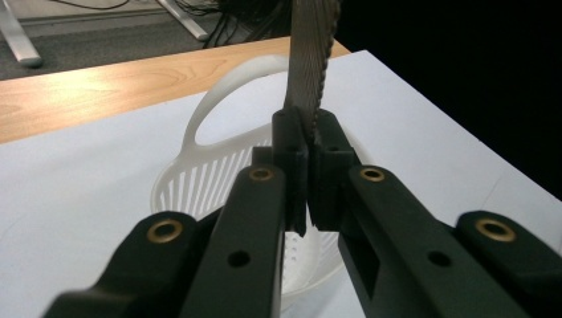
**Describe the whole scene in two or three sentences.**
A black gripper holds a thin, greyish item with a ridged, serrated-looking edge above a white slotted basket with a handle. The basket sits on a white surface laid over a light wooden table. Beyond the table there are cables and metal legs on a grey floor, and the area to the right is dark.

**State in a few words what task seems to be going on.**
Moving a held item into or out of a basket

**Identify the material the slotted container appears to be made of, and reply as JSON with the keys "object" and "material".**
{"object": "slotted container", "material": "plastic"}

**Order the basket at pixel (200, 179) and the surface at (92, 94) by distance to the camera: which is closest?**
Looks like the basket at pixel (200, 179).

